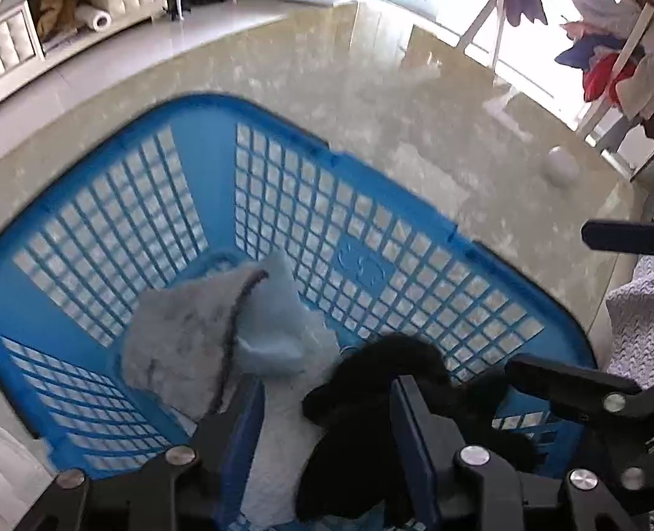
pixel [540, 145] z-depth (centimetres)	44.2
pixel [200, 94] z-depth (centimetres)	18.7
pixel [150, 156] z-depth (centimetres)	18.4
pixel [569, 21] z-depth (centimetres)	56.9
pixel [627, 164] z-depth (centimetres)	122.3
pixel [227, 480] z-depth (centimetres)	7.1
